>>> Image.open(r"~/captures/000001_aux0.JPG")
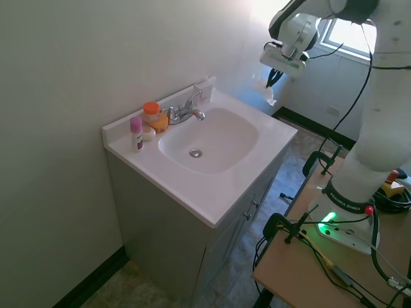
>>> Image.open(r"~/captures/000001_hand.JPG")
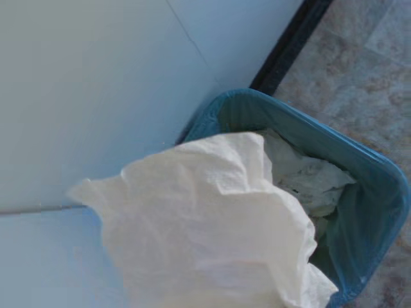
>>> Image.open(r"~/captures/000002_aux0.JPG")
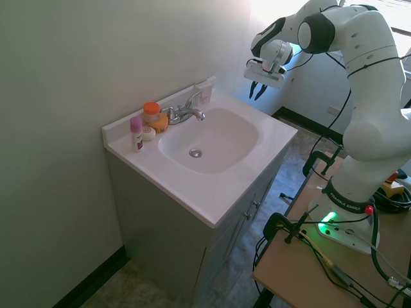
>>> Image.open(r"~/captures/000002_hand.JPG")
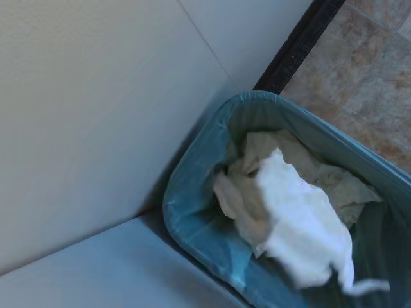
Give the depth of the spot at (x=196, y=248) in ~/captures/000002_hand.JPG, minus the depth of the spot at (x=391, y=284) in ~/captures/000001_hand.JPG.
-0.352 m
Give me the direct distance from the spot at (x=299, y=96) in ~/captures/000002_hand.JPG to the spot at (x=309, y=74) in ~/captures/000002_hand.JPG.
0.051 m
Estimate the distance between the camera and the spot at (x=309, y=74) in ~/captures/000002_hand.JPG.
0.878 m
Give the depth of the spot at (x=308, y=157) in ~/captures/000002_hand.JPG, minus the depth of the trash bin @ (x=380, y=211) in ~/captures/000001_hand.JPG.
0.106 m
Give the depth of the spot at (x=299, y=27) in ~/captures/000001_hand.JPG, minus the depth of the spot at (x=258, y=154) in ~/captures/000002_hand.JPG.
0.282 m
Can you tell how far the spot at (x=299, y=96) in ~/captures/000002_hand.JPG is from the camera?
0.884 m
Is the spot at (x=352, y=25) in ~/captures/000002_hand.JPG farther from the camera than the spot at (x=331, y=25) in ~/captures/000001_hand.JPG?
no
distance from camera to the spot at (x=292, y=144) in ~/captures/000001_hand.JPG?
0.847 m
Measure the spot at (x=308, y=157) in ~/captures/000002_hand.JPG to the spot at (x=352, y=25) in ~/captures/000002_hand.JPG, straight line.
0.343 m
